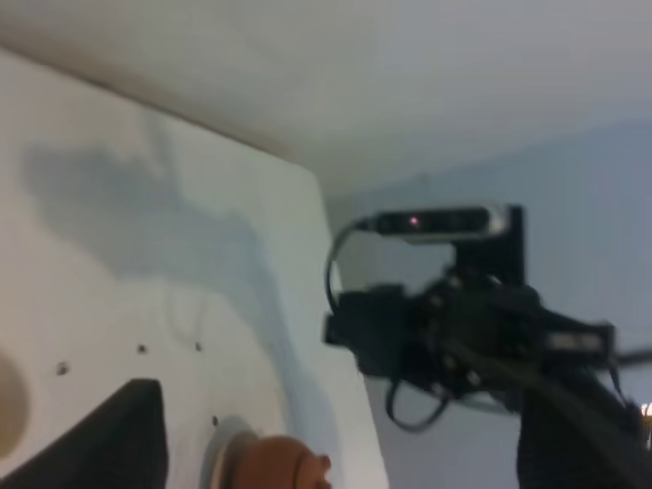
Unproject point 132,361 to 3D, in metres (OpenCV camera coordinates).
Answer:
(-0.124, 0.078, 0.403)

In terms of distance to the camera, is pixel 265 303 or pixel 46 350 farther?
pixel 265 303

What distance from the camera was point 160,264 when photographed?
457 mm

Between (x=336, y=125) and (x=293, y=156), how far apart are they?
82mm

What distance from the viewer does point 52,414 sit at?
338 mm

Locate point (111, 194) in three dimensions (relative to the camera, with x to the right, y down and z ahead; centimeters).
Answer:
(-14.7, -3.2, 42.9)

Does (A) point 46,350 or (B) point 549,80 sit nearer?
(A) point 46,350

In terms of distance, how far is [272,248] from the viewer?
63.3 centimetres

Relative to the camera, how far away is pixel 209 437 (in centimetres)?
45.0

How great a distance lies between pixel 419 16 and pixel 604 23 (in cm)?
17.1

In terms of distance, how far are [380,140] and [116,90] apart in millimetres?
311

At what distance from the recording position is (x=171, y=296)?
0.46 meters

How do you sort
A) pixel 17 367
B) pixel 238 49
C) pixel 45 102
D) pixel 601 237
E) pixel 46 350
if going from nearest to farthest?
pixel 17 367 → pixel 46 350 → pixel 45 102 → pixel 238 49 → pixel 601 237

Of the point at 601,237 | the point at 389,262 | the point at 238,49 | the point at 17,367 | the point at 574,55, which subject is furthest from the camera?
the point at 389,262

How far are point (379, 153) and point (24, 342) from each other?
0.50 m

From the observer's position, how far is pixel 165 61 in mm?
479

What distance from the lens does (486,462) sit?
785 millimetres

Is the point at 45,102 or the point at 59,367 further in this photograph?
the point at 45,102

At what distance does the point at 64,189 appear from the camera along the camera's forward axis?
391mm

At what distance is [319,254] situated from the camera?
2.409 ft

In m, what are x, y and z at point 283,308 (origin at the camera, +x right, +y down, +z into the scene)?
(-0.042, 0.067, 0.618)

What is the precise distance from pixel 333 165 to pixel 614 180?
0.34 metres

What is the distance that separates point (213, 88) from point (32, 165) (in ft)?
0.65
